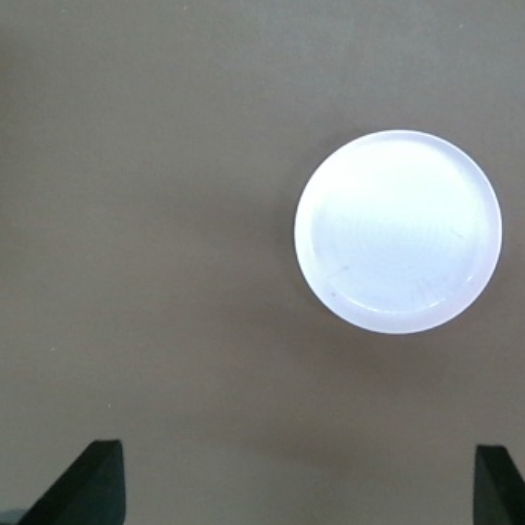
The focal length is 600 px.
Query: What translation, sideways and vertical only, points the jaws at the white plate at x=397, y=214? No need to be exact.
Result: right 6 cm; up 4 cm
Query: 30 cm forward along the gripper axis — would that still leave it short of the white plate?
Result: yes
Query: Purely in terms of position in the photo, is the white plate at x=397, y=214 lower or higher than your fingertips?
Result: higher
